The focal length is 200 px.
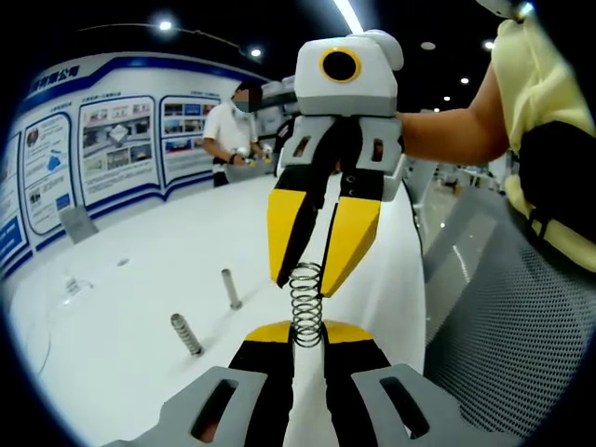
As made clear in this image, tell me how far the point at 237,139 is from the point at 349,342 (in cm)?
148.1

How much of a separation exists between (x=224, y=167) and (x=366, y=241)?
5.003 feet

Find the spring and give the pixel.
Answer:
(305,304)

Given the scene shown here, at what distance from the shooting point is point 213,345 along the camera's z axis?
0.178 metres

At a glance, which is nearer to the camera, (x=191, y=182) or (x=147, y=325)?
(x=147, y=325)

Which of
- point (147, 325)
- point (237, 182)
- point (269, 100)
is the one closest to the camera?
point (147, 325)

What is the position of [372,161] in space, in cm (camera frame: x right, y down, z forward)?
(3.9, -3.8, 10.2)

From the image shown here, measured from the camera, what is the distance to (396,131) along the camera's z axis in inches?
4.42

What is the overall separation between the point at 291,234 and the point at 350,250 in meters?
0.029

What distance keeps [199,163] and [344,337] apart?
263.5 centimetres

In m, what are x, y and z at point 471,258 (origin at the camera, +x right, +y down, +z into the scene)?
(0.286, 0.051, 0.242)

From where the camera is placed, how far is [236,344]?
18.4cm

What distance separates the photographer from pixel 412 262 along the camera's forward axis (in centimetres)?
31.7

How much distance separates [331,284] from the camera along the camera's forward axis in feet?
0.256

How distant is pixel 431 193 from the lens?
3.838m

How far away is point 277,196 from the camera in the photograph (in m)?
0.103

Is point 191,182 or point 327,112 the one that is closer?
point 327,112

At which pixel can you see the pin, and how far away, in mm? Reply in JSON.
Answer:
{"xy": [228, 289], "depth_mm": 224}

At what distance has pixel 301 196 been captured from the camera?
99 mm
